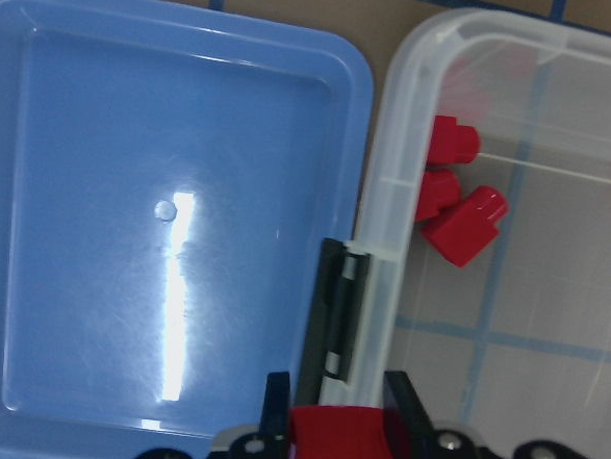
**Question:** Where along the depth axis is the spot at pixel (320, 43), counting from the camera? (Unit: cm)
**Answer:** The estimated depth of the spot at pixel (320, 43) from the camera is 31 cm.

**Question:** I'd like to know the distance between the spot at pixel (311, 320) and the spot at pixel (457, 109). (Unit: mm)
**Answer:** The spot at pixel (311, 320) and the spot at pixel (457, 109) sit about 174 mm from each other.

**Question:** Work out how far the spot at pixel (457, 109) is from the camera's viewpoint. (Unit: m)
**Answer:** Looking through the camera, the spot at pixel (457, 109) is about 0.31 m away.

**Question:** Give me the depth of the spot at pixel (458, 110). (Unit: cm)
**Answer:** From where the picture was taken, the spot at pixel (458, 110) is about 31 cm away.

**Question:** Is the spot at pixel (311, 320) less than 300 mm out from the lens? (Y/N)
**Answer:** Y

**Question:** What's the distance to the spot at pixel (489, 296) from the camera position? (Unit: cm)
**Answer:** The camera is separated from the spot at pixel (489, 296) by 37 cm.

